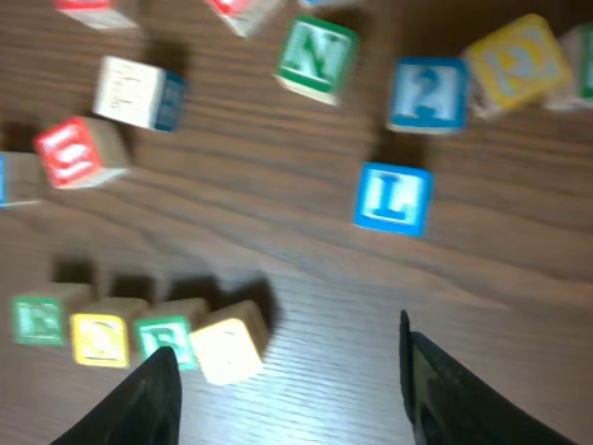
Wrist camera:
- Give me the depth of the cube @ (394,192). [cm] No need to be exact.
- 19cm.
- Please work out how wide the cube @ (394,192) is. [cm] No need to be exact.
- 3cm.
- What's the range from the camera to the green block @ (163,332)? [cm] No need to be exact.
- 22cm.
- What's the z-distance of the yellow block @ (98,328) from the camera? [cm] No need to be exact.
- 22cm.
